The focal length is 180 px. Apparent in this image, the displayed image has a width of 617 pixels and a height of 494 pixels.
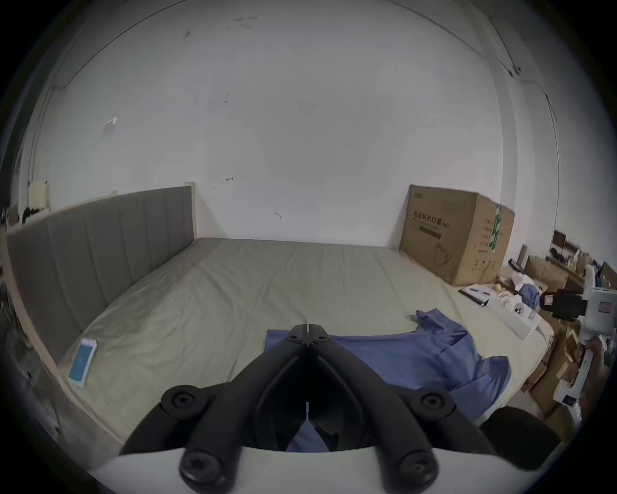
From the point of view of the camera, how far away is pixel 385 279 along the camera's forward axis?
2.560ft

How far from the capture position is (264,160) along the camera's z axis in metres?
1.04

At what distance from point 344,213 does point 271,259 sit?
0.60 m

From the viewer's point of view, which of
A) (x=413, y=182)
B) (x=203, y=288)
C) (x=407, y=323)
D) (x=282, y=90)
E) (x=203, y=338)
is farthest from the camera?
(x=413, y=182)

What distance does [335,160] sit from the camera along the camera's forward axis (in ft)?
3.53

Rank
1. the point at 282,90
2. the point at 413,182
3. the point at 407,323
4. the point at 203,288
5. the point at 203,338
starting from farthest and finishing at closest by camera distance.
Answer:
the point at 413,182 → the point at 282,90 → the point at 203,288 → the point at 407,323 → the point at 203,338

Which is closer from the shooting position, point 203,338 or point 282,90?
point 203,338

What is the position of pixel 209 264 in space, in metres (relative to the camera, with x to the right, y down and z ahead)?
(-0.462, 0.078, 0.763)

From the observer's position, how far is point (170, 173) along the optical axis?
3.189 feet

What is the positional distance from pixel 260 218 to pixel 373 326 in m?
0.94

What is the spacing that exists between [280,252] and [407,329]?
2.377 feet

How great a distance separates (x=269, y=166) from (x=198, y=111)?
2.238 feet

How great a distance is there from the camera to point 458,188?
1.18 m

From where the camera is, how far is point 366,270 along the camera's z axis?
0.85 meters

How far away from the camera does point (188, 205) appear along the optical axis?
0.97 m

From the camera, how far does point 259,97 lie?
34.91 inches

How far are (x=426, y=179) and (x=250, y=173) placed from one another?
1.28 m

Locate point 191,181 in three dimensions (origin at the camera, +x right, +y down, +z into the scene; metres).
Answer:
(-0.789, -0.444, 1.015)

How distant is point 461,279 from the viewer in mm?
740

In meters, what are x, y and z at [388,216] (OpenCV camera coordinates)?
(0.582, -0.229, 1.233)

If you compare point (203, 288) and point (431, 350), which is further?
point (203, 288)

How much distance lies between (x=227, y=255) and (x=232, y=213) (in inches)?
14.85

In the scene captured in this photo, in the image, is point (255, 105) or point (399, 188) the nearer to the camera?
point (255, 105)
